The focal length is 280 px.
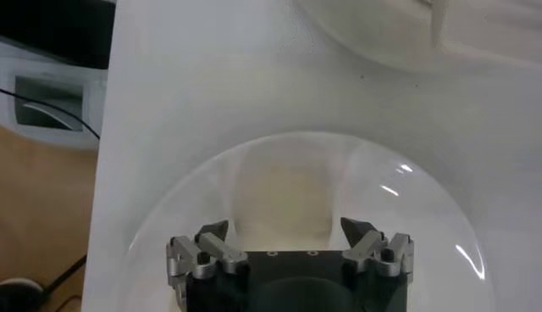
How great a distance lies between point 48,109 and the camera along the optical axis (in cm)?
71.0

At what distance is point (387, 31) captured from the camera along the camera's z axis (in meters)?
0.244

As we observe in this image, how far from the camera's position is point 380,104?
0.818ft

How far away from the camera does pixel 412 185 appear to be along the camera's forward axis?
23.1 cm

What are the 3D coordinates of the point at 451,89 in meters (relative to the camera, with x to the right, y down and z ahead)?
(0.163, -0.065, 0.252)

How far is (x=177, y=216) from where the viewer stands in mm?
222

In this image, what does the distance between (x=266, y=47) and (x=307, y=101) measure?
5.9 centimetres

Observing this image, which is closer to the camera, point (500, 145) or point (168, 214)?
point (168, 214)

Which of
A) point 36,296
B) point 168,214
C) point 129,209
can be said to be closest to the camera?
point 168,214

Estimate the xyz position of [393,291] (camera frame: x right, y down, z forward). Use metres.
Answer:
(0.059, 0.064, 0.136)

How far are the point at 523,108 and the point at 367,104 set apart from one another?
149 millimetres

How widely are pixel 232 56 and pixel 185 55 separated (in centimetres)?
4.0

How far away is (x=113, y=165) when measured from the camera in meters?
0.239

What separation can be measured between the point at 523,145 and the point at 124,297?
37.5 centimetres

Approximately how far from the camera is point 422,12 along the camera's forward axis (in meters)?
0.244

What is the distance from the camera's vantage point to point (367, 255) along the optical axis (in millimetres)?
153

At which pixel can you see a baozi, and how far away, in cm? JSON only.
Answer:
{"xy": [284, 197], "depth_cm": 23.5}

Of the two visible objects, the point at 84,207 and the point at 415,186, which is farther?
the point at 84,207
